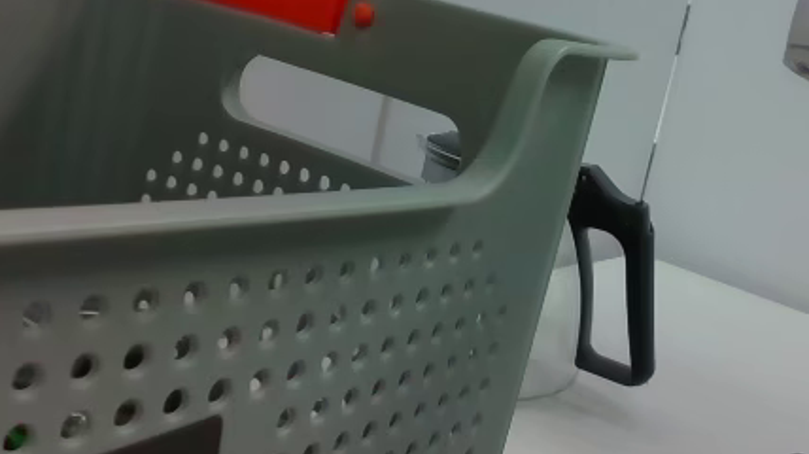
Tell me the distance from the viewpoint to the black handle at (602, 207). Answer in inches. Use a full sentence. Answer: The camera's distance to the black handle at (602, 207) comes out to 22 inches.
Determine the length of the black handle at (602, 207). Answer in inches. Use a full sentence. Answer: Judging from the image, the black handle at (602, 207) is about 4 inches long.
Can you tell whether the black handle at (602, 207) is broader than 2.6 inches? Return a boolean. Answer: False
